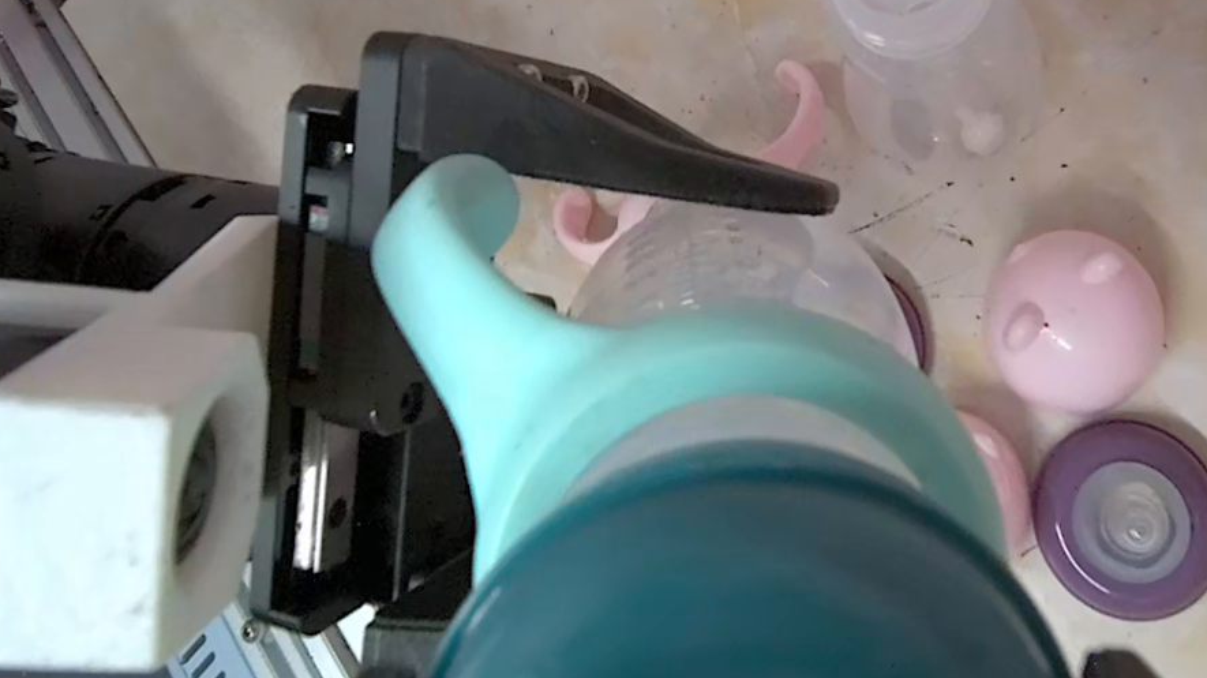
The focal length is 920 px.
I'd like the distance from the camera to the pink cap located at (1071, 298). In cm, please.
Estimated at 33.1 centimetres.
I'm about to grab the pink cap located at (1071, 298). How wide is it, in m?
I'd say 0.063 metres.
